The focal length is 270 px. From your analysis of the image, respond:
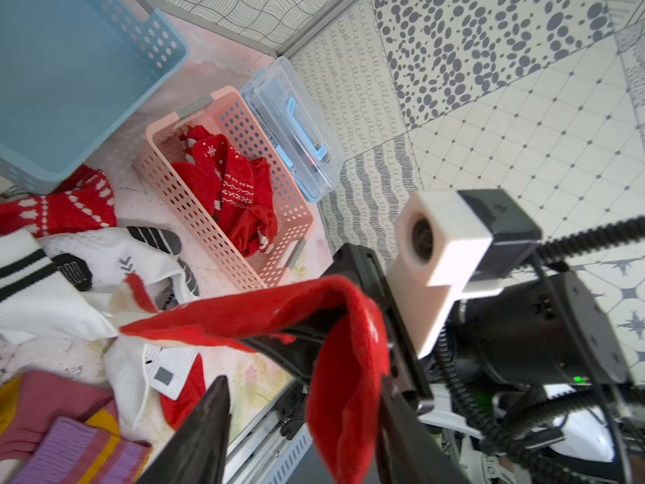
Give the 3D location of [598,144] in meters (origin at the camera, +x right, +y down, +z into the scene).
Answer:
(0.472, -0.158, 0.504)

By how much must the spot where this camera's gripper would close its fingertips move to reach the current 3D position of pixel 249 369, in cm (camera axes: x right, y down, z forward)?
(-12.3, 16.3, 38.1)

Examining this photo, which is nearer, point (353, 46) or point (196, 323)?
point (196, 323)

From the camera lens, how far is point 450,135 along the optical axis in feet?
2.029

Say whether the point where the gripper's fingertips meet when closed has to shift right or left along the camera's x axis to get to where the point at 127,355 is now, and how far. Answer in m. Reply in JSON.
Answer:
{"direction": "left", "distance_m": 0.216}

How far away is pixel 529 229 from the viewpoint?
0.110m

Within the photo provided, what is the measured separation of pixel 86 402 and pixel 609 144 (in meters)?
0.840

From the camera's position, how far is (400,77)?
2.110ft

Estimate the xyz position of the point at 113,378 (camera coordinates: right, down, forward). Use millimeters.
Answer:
(-243, 149, 300)

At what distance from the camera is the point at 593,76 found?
487mm

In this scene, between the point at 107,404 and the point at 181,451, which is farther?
the point at 107,404

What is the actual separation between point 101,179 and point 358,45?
643 millimetres

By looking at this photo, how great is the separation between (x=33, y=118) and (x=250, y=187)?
28.6 cm

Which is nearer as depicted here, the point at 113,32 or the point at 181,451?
the point at 181,451

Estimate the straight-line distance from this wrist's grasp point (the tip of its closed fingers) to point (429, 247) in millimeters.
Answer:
75

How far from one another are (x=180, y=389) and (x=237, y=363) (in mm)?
122

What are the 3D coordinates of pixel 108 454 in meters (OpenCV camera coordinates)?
(-0.234, 0.217, 0.282)

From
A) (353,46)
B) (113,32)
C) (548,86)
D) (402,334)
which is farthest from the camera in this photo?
(353,46)

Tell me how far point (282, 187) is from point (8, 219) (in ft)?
1.309

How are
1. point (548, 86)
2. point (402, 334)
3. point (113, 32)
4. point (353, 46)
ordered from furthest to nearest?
point (353, 46), point (548, 86), point (113, 32), point (402, 334)

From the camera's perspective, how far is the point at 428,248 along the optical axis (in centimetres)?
12.2

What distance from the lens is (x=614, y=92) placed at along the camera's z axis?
480 mm

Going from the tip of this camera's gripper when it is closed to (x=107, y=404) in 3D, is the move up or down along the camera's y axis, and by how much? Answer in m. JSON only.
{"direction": "down", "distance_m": 0.125}

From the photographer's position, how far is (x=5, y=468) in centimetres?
23.7

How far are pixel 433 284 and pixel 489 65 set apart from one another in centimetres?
62.1

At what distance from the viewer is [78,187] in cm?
30.4

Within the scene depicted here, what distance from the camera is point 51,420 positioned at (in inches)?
10.38
